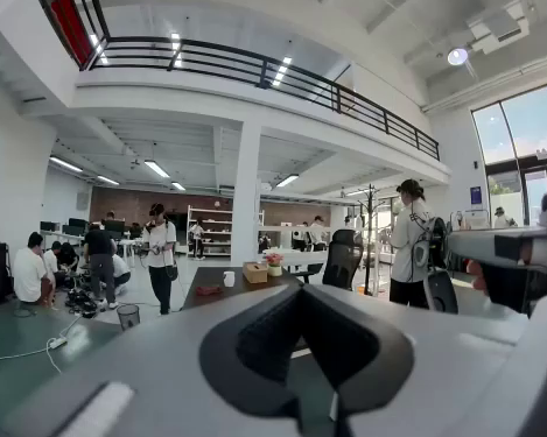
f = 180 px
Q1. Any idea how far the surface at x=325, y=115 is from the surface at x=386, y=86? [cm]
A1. 299.5cm

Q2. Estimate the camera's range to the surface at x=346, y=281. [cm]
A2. 157.0cm

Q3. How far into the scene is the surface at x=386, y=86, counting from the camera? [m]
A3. 3.061m

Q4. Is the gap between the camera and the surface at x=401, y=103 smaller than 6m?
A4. Yes

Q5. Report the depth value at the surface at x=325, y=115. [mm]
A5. 1977mm

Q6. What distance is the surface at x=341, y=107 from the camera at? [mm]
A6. 2418mm

